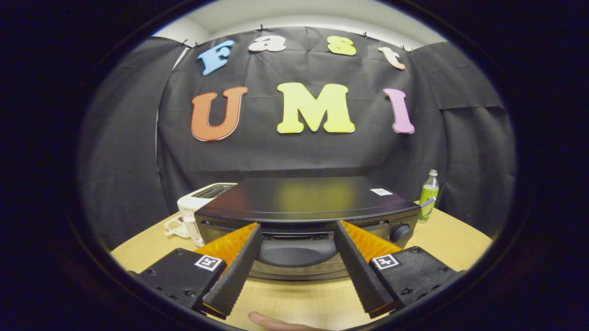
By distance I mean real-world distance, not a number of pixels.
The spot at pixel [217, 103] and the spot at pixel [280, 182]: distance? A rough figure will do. 25in.
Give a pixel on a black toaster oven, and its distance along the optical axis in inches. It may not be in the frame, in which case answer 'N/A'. [303, 200], 9in
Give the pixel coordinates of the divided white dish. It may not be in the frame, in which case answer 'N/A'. N/A
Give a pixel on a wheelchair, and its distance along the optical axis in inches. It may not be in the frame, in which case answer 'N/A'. N/A
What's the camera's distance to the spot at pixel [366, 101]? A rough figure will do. 26in.
